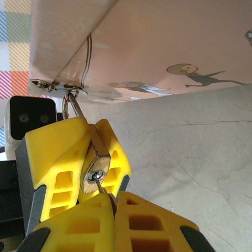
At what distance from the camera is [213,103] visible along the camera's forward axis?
0.15 meters

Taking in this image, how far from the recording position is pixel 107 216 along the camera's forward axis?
0.228 feet

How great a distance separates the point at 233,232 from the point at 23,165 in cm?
14.6

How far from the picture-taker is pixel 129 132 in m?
0.28

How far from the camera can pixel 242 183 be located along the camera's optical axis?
13.8 cm

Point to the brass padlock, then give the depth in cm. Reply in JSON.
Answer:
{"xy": [97, 149], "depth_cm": 10.0}

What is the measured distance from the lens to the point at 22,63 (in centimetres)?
63.5

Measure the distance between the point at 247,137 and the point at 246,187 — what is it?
3.2 centimetres

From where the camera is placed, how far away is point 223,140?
14.8 centimetres

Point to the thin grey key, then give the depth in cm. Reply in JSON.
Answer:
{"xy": [99, 187], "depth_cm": 11.0}

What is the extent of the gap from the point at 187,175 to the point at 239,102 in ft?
0.25

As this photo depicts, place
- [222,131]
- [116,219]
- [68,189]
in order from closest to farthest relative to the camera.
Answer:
1. [116,219]
2. [68,189]
3. [222,131]

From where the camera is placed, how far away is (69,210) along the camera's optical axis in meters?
0.07

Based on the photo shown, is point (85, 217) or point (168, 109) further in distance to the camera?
point (168, 109)

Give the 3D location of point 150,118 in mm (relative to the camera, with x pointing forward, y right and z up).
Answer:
(227, 27, 8)

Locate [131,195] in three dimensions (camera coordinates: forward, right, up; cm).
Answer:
(8.5, 0.2, -2.9)

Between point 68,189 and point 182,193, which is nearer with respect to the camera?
point 68,189

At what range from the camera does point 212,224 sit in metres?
0.16

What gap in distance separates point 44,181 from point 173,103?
13.5 centimetres
